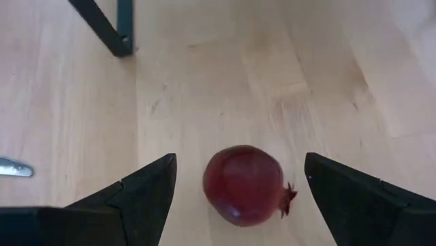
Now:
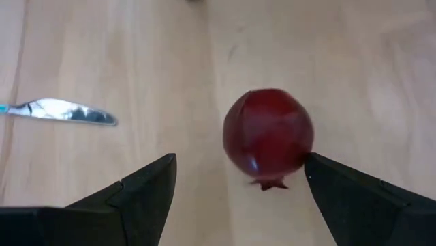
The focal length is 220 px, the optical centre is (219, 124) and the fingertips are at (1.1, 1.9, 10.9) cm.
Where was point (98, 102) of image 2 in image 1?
[16, 153]
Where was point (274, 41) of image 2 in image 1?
[193, 98]
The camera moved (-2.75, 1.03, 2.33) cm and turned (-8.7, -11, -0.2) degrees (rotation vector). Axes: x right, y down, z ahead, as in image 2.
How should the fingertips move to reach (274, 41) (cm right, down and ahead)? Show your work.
Same point in image 1: (193, 98)
Lens distortion: small
With the camera's turn undone = (193, 98) rotated by (8.7, 11, 0.2) degrees = (235, 63)
Shift in x = 235 - 274 = -39 px
Pixels from centre = 235 - 219 = 16 px
Depth = (focal length × move right - pixels from centre × move ahead) / shift = (220 × (-2.75) - 16 × 2.33) / (-39) = (-605 - 37.28) / (-39) = -642.28 / (-39) = 16.5 cm
Right of the camera = (x - centre x) × depth / focal length = (274 - 219) × 16.5 / 220 = 4.1 cm
Down from the camera = (y - centre y) × depth / focal length = (41 - 124) × 16.5 / 220 = -6.2 cm
From the fingertips = (right, down, depth) - fingertips = (4.1, -6.2, 16.5) - (1.1, 1.9, 10.9) = (3.0, -8.1, 5.6) cm
If I closed now, would that point be between the fingertips? no
